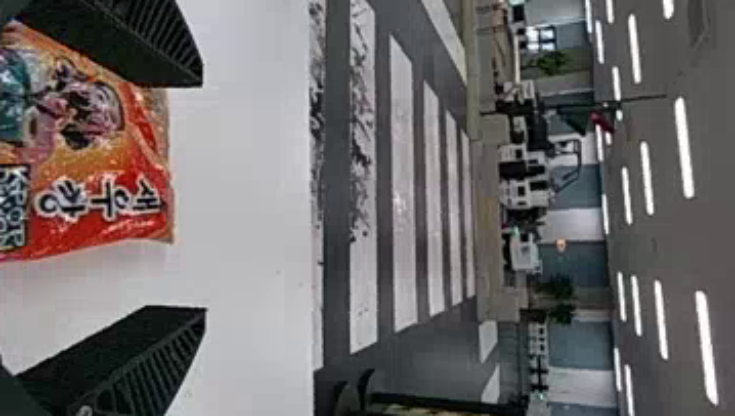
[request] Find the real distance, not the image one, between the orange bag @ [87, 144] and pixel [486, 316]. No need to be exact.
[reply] 6.6 metres
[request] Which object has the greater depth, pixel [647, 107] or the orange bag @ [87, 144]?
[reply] pixel [647, 107]
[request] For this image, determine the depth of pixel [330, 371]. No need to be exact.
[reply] 2.3 metres
